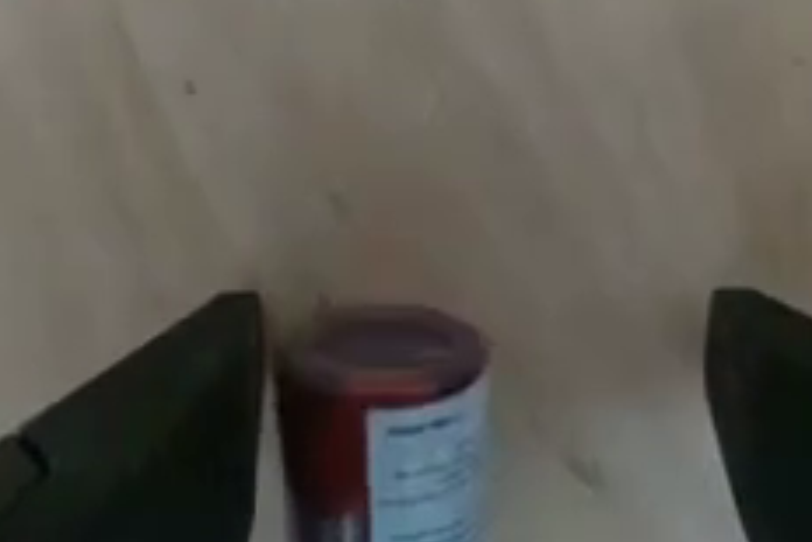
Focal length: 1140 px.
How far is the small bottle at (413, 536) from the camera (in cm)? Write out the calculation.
True size ~ 1.8 cm
Opposite edges: (292, 536), (481, 536)
Size in pixels = 481 - 292 = 189 px
Depth = focal length * true size / size in pixels = 1140 * 1.8 / 189 = 10.9 cm
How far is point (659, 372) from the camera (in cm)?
11.5
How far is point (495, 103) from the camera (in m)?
0.108
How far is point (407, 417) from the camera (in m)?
0.099
